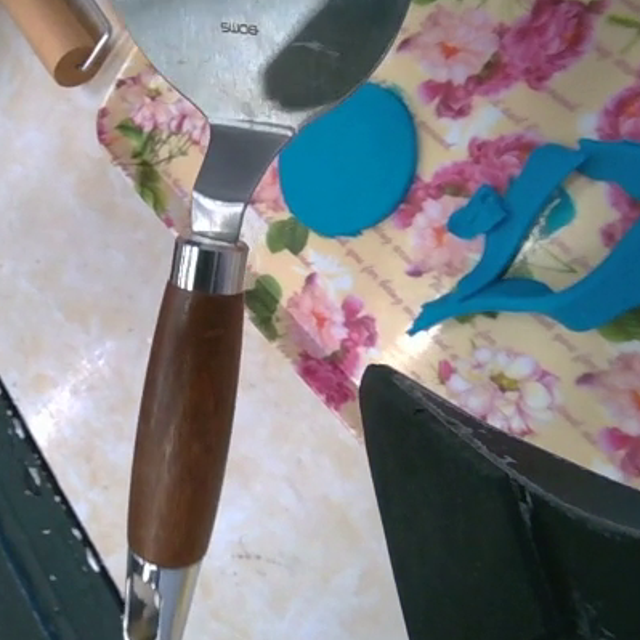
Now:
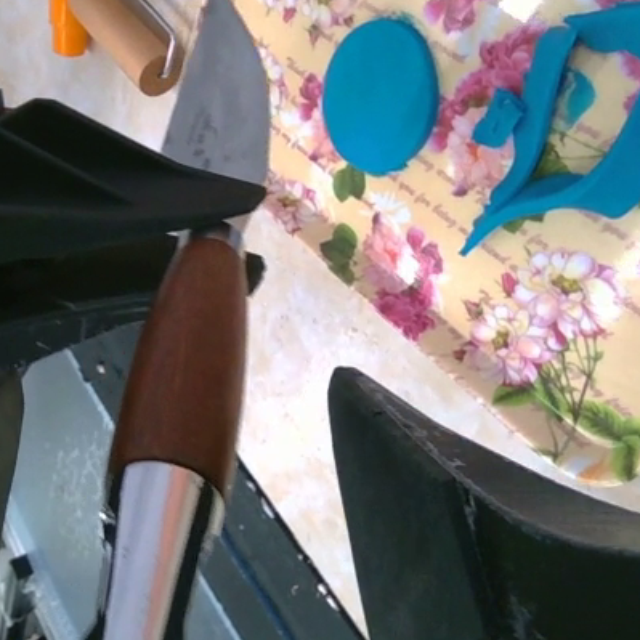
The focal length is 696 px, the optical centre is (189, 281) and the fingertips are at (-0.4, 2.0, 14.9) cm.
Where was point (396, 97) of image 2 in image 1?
[369, 165]
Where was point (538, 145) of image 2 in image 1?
[513, 248]
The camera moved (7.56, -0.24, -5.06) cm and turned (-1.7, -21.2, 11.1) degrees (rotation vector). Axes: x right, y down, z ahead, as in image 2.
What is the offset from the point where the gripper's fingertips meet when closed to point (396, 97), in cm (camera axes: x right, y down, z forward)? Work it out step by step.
Match in image 1: (369, 165)
Lens distortion: small
Corrected for the turn = (369, 165) rotated by (1.7, 21.2, -11.1) degrees = (654, 53)
Disparity in x = 654 - 396 = 258 px
Pixels from centre = 654 - 189 = 465 px
Depth = (focal length * move right - pixels from centre * move ahead) / disparity = (696 * 7.56 - 465 * (-5.06)) / 258 = (5261.76 - (-2352.9)) / 258 = 7614.66 / 258 = 29.5 cm
Right of the camera = (x - centre x) * depth / focal length = (396 - 189) * 29.5 / 696 = 8.8 cm
Down from the camera = (y - centre y) * depth / focal length = (97 - 281) * 29.5 / 696 = -7.8 cm
From the fingertips = (right, down, depth) - fingertips = (8.8, -7.8, 29.5) - (-0.4, 2.0, 14.9) = (9.2, -9.8, 14.6) cm
Between the fingers? no
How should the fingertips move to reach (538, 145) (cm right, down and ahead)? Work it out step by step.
Match in image 1: (513, 248)
Lens distortion: small
Corrected for the turn = (513, 248) rotated by (1.7, 21.2, -11.1) degrees = (893, 103)
Disparity in x = 893 - 538 = 355 px
Pixels from centre = 893 - 189 = 704 px
Depth = (focal length * move right - pixels from centre * move ahead) / disparity = (696 * 7.56 - 704 * (-5.06)) / 355 = (5261.76 - (-3562.24)) / 355 = 8824 / 355 = 24.9 cm
Right of the camera = (x - centre x) * depth / focal length = (538 - 189) * 24.9 / 696 = 12.5 cm
Down from the camera = (y - centre y) * depth / focal length = (145 - 281) * 24.9 / 696 = -4.9 cm
From the fingertips = (right, down, depth) - fingertips = (12.5, -4.9, 24.9) - (-0.4, 2.0, 14.9) = (12.9, -6.9, 10.0) cm
Between the fingers? no
